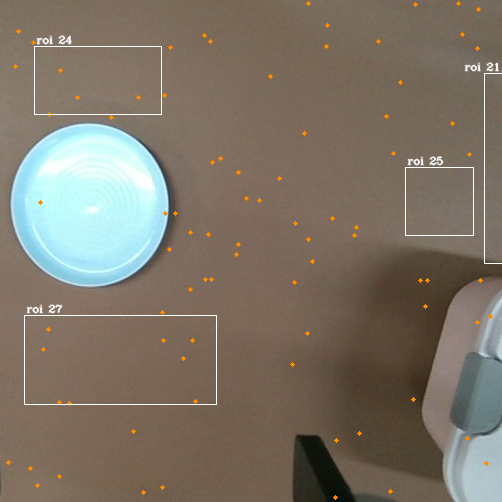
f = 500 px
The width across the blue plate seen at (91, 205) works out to 187 millimetres.
